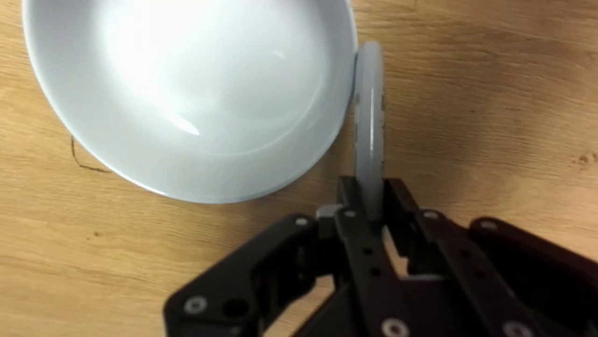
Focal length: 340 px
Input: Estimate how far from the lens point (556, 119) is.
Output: Roughly 271 mm
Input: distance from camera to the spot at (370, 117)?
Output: Roughly 163 mm
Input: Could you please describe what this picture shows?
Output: A black gripper holds a slim, pale, rounded object right beside a shiny white bowl on a light brown, wood-grained surface.
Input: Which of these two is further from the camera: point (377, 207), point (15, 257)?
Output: Point (15, 257)
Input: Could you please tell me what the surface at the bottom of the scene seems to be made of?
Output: It appears to be made of wood, with a visible grain.
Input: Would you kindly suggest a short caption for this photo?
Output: Gripper beside a white bowl
